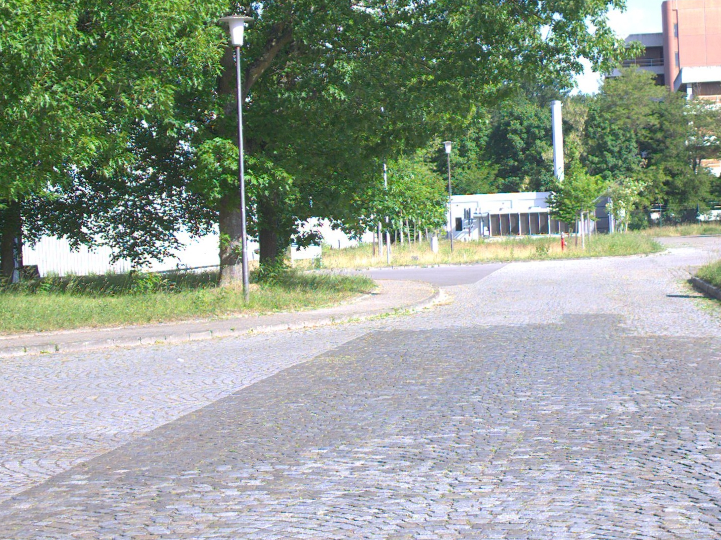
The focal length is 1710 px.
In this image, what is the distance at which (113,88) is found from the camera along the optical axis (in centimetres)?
2385

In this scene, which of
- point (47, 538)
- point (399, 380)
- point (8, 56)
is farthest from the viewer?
point (8, 56)

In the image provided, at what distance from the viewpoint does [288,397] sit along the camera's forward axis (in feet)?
50.9

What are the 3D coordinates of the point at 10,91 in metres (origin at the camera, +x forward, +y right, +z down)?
(23.16, -4.72, -2.39)

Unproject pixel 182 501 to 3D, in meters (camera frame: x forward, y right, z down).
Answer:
(9.77, -1.01, 1.31)

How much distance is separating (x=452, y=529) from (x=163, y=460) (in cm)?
356

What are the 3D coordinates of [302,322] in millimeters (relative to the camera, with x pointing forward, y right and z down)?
(28208, -956, 857)

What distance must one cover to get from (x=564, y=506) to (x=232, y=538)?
184 cm

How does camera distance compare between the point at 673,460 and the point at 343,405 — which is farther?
the point at 343,405

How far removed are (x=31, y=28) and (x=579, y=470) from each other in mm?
13321

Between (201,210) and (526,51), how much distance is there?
8.22m

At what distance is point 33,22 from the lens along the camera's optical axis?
2188 centimetres

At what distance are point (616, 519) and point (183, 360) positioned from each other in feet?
42.2

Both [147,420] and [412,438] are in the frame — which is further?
[147,420]

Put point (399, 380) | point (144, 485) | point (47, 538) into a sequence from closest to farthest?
point (47, 538), point (144, 485), point (399, 380)

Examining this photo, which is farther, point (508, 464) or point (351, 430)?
point (351, 430)

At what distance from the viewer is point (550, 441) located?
11792 millimetres

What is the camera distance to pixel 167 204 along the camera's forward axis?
3852 cm

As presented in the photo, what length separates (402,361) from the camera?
19.2m

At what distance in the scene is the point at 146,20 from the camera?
2385 cm

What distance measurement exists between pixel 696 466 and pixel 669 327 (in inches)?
553

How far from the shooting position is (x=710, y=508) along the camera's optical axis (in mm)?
8869

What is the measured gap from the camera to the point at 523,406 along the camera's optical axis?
46.3 feet
